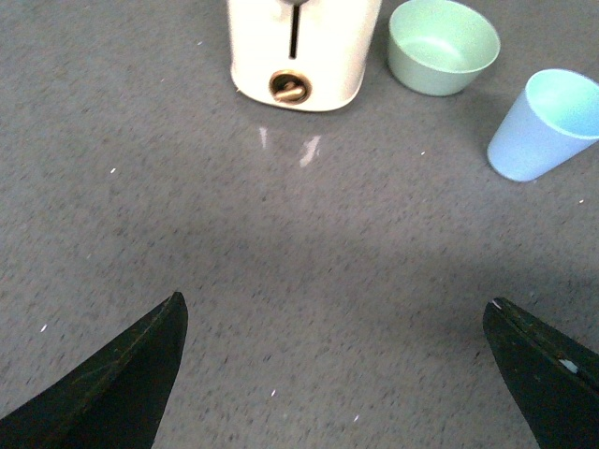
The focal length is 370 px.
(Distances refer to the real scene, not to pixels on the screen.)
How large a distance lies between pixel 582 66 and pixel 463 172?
25.6 cm

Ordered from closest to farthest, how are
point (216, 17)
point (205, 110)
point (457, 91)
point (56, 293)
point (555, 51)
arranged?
point (56, 293)
point (205, 110)
point (457, 91)
point (216, 17)
point (555, 51)

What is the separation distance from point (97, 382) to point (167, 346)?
0.021 m

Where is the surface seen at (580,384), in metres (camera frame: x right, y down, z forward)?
(0.053, 0.029, 0.070)

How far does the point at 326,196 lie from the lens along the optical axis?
0.339 metres

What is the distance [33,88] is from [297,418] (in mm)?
391

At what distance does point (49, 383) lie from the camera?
0.251m

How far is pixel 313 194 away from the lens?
1.113 ft

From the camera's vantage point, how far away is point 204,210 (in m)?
0.322

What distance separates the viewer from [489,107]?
41.1cm

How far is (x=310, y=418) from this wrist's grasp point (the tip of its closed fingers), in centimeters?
18.8

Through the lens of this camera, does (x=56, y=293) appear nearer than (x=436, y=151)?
Yes

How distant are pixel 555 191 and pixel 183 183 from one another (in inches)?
14.13

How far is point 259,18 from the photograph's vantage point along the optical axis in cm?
28.4

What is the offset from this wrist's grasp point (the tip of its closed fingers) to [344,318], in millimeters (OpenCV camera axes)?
(27, 48, 189)

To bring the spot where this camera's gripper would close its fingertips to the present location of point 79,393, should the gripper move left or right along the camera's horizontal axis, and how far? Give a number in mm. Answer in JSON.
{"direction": "left", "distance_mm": 47}

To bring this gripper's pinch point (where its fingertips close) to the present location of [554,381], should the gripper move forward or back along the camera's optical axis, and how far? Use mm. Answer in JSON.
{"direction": "back", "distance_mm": 25}

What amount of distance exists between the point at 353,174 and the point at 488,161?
14.3 centimetres

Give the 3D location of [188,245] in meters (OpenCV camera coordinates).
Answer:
(-0.091, 0.013, 0.307)

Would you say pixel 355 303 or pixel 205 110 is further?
pixel 205 110

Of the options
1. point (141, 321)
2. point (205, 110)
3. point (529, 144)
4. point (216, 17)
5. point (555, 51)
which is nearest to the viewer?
point (141, 321)

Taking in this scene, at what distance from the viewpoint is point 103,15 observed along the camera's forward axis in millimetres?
419

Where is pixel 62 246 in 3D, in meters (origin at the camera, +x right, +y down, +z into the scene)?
(-0.190, 0.013, 0.296)

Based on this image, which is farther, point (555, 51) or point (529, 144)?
point (555, 51)

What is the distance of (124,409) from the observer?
0.072 m

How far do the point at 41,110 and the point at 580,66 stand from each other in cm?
61.1

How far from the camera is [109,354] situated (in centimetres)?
7.4
